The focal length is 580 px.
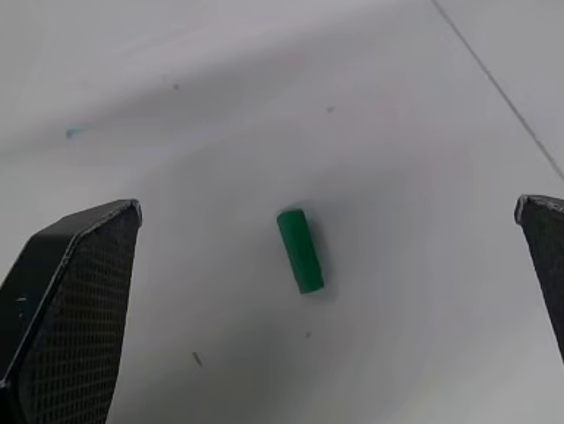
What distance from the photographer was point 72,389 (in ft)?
0.23

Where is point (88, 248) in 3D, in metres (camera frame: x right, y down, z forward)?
(-0.026, 0.005, 0.076)

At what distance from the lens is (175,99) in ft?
0.81

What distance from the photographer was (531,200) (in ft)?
0.34

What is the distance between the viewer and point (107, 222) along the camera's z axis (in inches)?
3.34

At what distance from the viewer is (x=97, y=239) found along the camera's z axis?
80 millimetres

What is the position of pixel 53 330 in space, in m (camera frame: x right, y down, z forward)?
(-0.026, 0.013, 0.064)

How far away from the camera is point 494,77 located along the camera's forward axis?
31.4 cm

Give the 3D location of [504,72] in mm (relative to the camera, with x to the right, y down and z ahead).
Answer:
(121, -76, 318)

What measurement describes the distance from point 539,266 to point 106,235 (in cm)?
7.2

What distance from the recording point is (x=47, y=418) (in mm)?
63

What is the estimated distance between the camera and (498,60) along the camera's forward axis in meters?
0.32

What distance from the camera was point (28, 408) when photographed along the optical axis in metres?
0.06
